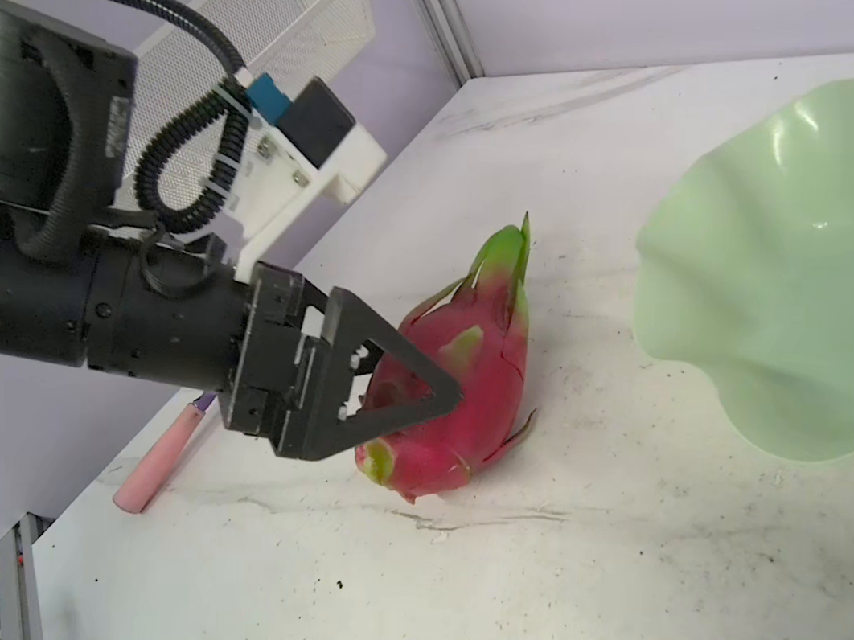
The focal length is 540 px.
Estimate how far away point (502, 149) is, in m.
0.556
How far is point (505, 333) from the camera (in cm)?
31.2
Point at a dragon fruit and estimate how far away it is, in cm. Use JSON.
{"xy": [470, 333], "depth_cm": 30.0}
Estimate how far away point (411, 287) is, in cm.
49.1
